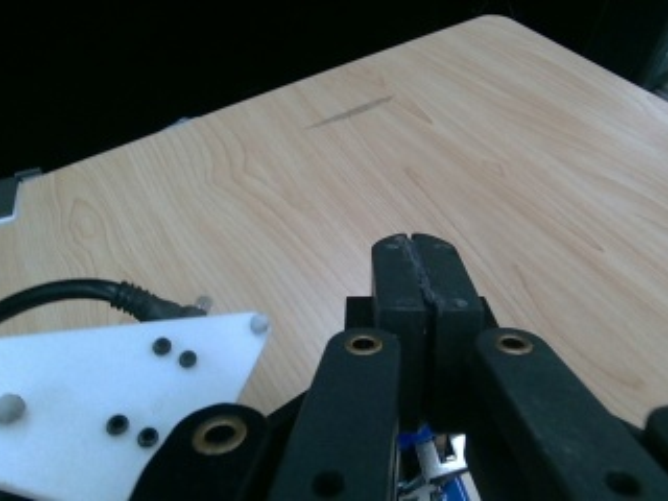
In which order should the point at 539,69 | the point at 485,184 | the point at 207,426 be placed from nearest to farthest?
the point at 207,426 → the point at 485,184 → the point at 539,69

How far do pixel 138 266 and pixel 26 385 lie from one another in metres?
0.22

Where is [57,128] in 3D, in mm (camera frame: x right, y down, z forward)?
(-295, -131, 513)

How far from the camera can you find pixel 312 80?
44.2 centimetres

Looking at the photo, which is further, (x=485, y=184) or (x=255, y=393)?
(x=485, y=184)

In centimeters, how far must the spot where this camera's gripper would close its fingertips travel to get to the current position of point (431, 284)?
2.9

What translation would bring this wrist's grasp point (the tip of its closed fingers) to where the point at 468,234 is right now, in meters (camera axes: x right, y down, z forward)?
(0.074, -0.017, 0.196)

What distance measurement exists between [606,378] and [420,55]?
0.35m

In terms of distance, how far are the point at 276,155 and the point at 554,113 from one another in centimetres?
24.5

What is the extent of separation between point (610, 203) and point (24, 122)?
55.7cm

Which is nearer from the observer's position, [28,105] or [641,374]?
[641,374]

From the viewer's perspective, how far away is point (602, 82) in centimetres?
40.8

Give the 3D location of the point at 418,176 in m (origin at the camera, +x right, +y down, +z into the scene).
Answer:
(0.066, -0.057, 0.347)

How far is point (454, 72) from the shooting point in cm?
43.5

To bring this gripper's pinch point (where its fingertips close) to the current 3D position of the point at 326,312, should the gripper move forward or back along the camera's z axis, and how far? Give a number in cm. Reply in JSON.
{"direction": "forward", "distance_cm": 16.8}

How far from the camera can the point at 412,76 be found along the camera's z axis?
1.427 feet

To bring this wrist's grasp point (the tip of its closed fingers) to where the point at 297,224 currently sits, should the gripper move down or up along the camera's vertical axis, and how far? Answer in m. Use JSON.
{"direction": "up", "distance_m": 0.025}

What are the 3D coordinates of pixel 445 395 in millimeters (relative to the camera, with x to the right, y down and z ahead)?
(19, 25, 77)

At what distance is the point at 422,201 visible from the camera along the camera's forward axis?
0.33 meters

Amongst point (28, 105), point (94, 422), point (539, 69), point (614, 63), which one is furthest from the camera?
point (614, 63)

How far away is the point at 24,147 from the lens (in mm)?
506

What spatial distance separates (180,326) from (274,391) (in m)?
0.14

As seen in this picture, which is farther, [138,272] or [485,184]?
[485,184]

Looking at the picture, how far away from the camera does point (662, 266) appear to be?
0.28 metres

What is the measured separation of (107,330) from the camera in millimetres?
116

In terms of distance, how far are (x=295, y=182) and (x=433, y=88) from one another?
0.17 meters

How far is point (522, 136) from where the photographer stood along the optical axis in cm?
36.7
